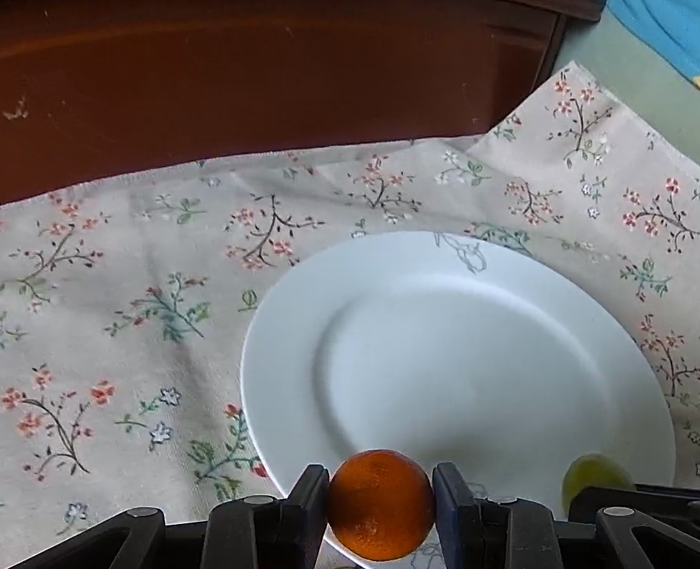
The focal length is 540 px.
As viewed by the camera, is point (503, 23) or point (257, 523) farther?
point (503, 23)

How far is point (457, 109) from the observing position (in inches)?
15.01

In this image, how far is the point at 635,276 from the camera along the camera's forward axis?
327mm

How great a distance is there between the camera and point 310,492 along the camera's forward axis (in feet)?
0.398

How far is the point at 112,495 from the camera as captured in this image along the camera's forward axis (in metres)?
0.172

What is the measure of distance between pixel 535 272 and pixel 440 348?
8.4 cm

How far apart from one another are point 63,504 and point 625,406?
0.828 ft

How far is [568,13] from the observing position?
33.6 cm

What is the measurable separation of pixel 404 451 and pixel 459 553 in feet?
0.349

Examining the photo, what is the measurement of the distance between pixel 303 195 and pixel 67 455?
20.1 cm

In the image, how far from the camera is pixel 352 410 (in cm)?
21.4

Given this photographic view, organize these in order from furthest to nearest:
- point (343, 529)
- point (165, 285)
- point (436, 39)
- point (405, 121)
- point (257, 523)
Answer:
point (405, 121), point (436, 39), point (165, 285), point (343, 529), point (257, 523)

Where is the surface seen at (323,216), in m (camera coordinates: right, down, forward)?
(-0.015, -0.039, 0.303)

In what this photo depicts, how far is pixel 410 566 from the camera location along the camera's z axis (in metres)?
0.158

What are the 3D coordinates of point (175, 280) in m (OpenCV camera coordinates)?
(-0.088, -0.004, 0.262)

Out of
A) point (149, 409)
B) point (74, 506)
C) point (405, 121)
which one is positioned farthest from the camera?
point (405, 121)

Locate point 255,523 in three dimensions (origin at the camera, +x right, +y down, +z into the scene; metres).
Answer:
(-0.020, 0.047, 0.099)

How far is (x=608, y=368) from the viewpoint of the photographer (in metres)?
0.250

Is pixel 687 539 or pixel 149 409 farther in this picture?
pixel 149 409

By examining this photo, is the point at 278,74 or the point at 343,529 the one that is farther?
the point at 278,74

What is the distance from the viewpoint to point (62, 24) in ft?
0.725

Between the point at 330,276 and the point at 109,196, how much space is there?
0.472ft

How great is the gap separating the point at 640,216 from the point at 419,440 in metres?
0.244
